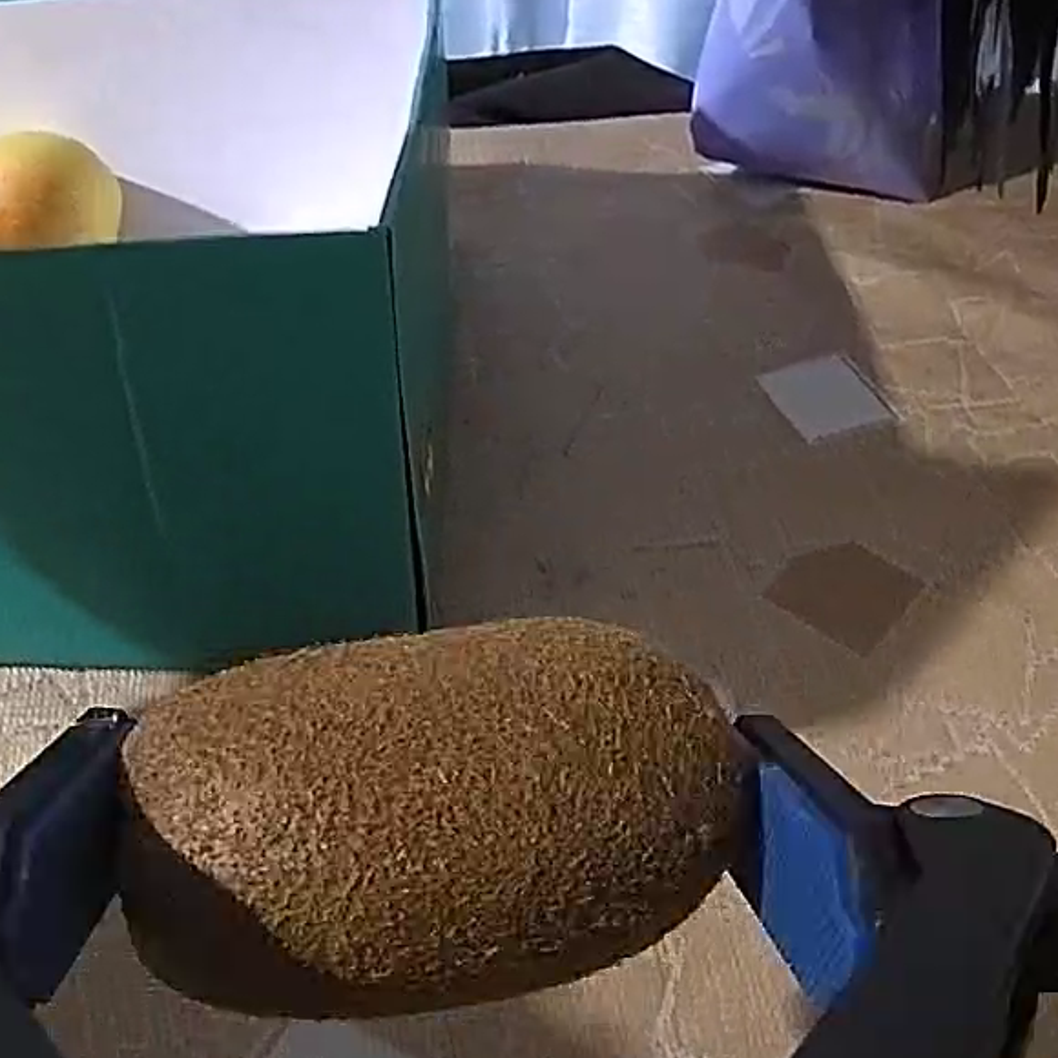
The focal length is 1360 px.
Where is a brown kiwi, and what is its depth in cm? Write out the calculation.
Location: (464, 812)
Opposite edges: (119, 862), (745, 778)
Span in pixels = √((745 - 119)² + (862 - 778)²) = 632 px
Actual span ≈ 5.8 cm
Depth = focal length · actual span / span in pixels = 1360 · 5.8 / 632 = 12.5 cm
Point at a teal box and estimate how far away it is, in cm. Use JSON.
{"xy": [159, 449], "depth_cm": 26.8}
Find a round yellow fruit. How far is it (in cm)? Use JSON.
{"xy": [28, 186], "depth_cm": 40.7}
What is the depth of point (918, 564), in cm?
32.1
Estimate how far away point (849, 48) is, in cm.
44.1
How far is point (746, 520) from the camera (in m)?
0.34
